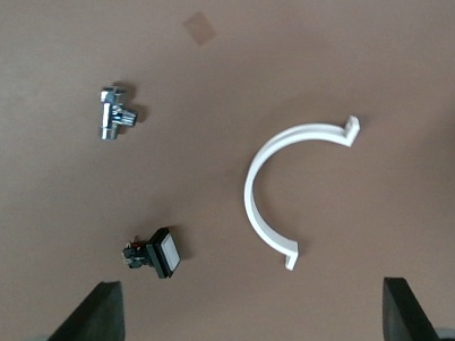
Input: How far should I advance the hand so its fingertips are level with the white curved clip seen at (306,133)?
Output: ~32 centimetres
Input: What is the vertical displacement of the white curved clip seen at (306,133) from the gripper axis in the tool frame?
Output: 2 centimetres up
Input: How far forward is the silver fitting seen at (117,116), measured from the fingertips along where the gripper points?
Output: ~31 centimetres
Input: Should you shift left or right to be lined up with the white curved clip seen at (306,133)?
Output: right
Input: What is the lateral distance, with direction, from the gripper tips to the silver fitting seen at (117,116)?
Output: 17 centimetres to the left
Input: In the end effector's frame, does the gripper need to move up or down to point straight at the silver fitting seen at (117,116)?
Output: up
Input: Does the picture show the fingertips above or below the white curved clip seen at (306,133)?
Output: below
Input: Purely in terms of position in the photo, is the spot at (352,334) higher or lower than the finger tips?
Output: lower
